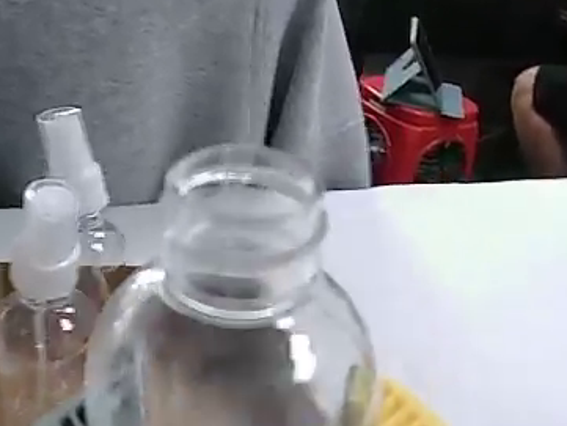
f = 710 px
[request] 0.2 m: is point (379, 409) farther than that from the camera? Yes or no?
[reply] No
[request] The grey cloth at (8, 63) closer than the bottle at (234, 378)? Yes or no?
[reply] No
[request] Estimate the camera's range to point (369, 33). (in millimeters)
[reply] 2132 mm
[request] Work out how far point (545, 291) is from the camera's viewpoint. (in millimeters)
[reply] 517 mm
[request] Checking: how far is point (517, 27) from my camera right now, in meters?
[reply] 2.087 m
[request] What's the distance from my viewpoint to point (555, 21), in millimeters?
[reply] 2051 mm
